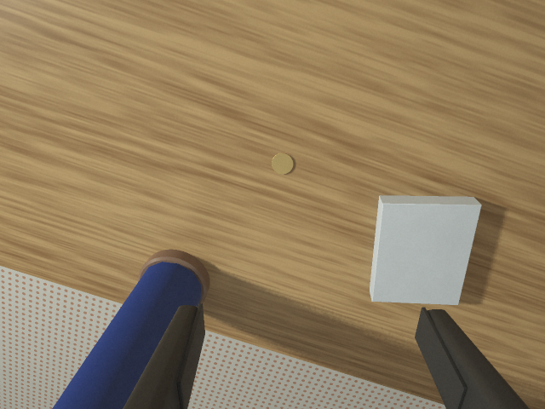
Operator: How far from the camera would you say pixel (293, 365) is, in cm? Tell me briefly.
Robot: Maybe 151.9 cm.
Operator: How far from the camera would you say the coin at (282, 164) is, in cm? Tell me briefly.
Robot: Maybe 40.4 cm.
Operator: How far from the camera would you say the box at (422, 248) is, in cm? Tell me briefly.
Robot: Maybe 40.7 cm.
Operator: How far from the camera would you say pixel (138, 245) is, in cm? Tell me briefly.
Robot: Maybe 47.2 cm.
Operator: How far from the camera would you say pixel (163, 197) is, in cm? Tell me briefly.
Robot: Maybe 43.8 cm.
Operator: How far from the camera would you say pixel (311, 54) is, in cm? Tell me briefly.
Robot: Maybe 35.7 cm.
Operator: Is pixel (95, 120) more distant from the camera than 30 cm?
Robot: Yes.
